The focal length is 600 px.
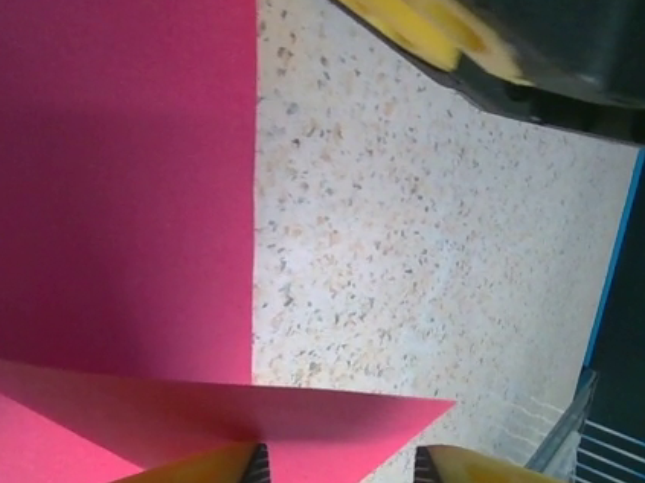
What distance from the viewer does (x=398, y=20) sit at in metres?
0.108

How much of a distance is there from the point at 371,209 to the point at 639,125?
0.328ft

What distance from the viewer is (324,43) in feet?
0.468

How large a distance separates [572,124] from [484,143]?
13.2 centimetres

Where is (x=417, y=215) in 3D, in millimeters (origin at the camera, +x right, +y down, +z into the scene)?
(33, -9, 205)

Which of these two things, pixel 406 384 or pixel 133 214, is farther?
pixel 406 384

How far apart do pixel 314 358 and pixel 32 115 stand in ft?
0.356

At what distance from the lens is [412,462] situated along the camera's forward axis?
0.263 m

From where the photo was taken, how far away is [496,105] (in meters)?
0.115

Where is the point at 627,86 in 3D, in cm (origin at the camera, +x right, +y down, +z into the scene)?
(3.5, -1.8, 6.8)

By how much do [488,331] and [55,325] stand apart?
23.8 cm

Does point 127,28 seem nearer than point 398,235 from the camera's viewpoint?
Yes

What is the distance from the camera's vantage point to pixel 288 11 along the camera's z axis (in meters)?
0.130

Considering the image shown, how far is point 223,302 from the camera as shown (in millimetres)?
138

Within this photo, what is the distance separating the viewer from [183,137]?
116 mm

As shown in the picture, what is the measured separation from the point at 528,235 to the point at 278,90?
8.52 inches

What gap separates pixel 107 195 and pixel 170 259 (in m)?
0.020

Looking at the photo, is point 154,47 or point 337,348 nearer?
point 154,47

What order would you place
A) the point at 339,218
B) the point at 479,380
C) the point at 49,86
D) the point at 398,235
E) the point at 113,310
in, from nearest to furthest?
the point at 49,86
the point at 113,310
the point at 339,218
the point at 398,235
the point at 479,380

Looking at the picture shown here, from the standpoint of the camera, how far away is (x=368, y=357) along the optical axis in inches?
7.98

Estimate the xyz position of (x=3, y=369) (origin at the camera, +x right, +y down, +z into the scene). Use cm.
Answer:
(-5.2, 2.1, 9.6)

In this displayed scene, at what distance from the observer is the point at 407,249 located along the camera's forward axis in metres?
0.205

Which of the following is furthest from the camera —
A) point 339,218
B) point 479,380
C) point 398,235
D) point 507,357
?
point 507,357
